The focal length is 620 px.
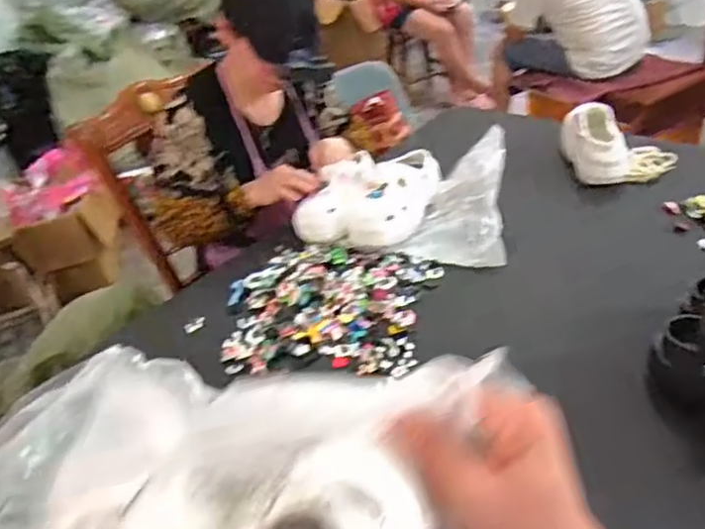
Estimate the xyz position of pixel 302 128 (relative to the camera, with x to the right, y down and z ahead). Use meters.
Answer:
(-0.105, -0.293, 1.361)

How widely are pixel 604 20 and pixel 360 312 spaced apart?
1748mm

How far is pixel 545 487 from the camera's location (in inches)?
11.09

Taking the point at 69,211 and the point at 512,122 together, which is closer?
the point at 512,122

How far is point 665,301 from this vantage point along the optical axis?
1.097 meters

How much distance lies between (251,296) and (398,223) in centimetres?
29.5

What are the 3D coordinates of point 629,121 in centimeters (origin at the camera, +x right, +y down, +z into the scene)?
(100.6, -51.7, 219.9)

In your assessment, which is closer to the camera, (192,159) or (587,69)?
(192,159)

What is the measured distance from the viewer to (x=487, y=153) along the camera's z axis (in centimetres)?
113.0

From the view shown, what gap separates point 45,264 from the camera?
224.7 cm

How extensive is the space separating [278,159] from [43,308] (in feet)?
4.414

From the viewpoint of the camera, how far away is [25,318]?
2248mm

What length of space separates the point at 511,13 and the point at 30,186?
2.045 m

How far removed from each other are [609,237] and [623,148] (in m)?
0.174

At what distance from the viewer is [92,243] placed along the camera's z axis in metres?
2.380

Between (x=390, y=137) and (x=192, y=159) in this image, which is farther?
(x=390, y=137)

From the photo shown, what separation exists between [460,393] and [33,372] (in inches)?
48.99

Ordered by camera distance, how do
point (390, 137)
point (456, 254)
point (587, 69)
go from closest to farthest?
1. point (456, 254)
2. point (390, 137)
3. point (587, 69)

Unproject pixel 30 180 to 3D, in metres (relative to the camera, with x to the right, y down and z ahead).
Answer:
(-1.155, -0.297, 2.323)

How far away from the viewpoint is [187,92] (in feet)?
4.098

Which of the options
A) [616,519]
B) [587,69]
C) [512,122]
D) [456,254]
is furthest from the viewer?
[587,69]

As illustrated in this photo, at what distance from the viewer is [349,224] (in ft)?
3.741

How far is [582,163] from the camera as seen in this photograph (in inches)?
47.71
